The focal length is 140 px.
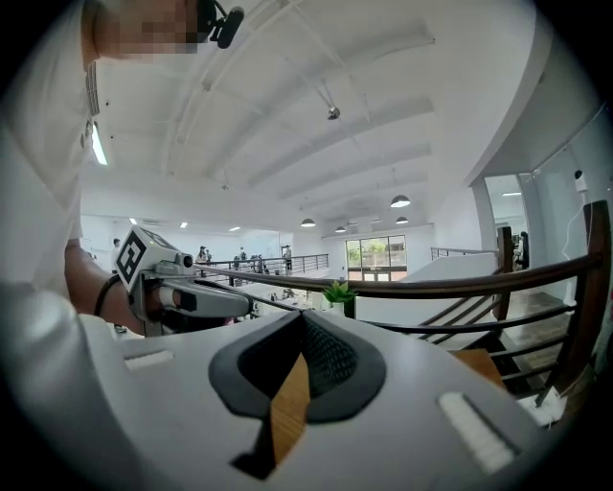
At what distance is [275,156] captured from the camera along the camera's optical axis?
11.936ft

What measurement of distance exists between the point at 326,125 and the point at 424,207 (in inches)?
237.81

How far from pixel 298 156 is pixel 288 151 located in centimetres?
32.1

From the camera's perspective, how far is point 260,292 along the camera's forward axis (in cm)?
558.5

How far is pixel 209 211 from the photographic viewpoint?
4.297 meters

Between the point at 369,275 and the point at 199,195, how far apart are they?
7.639m

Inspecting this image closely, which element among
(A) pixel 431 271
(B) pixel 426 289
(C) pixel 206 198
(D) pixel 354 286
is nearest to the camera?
(B) pixel 426 289

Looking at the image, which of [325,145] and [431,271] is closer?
[431,271]

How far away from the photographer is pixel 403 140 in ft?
9.145

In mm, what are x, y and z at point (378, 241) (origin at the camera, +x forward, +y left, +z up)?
(6387, -3576, 3)

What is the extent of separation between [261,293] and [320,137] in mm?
5712

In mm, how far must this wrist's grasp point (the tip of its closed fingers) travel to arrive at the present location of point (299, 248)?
6120

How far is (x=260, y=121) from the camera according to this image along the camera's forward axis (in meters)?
2.308

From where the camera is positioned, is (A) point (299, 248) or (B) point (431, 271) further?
(A) point (299, 248)

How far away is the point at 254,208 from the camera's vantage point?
17.470 feet

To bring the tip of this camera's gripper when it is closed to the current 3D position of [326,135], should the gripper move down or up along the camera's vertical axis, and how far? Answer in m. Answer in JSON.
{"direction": "up", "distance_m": 2.528}

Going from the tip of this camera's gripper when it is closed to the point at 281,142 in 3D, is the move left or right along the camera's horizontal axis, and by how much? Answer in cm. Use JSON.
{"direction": "left", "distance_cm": 52.7}

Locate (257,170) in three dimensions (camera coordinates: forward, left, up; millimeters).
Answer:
(4176, 1443, 2231)

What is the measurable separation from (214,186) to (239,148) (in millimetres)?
2084

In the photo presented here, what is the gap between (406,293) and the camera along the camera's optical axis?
0.566 m

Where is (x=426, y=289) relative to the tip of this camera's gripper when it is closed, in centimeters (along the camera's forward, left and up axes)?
(40.6, -55.7, -16.0)

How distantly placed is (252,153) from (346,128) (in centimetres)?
240.7

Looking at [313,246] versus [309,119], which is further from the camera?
[313,246]

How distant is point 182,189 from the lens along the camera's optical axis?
356.9 centimetres

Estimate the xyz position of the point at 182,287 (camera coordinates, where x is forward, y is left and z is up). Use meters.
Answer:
(0.123, 0.128, -0.049)

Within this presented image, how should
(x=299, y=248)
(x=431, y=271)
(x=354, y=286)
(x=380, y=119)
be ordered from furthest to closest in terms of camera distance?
(x=299, y=248) → (x=380, y=119) → (x=431, y=271) → (x=354, y=286)

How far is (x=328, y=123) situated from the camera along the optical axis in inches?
100.77
